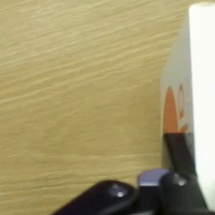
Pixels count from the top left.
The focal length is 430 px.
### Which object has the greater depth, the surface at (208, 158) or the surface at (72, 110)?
The surface at (72, 110).

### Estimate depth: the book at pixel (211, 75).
The book at pixel (211, 75) sits about 5.6 in away.

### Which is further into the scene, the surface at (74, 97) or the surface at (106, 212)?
I think the surface at (74, 97).

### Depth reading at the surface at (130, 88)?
That's 13.9 in.

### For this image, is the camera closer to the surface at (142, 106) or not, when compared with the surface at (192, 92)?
nope

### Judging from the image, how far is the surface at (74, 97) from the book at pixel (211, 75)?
They're about 9.3 in apart.

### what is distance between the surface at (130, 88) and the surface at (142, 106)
Around 0.7 in.

